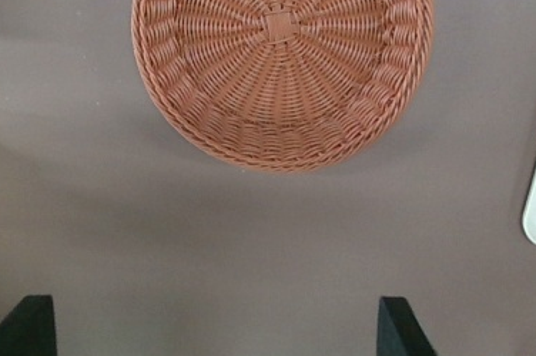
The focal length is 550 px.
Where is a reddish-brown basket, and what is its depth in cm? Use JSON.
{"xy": [281, 22], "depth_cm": 57.9}
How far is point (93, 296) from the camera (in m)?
0.674
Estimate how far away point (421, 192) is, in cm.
62.7
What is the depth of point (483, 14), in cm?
57.9
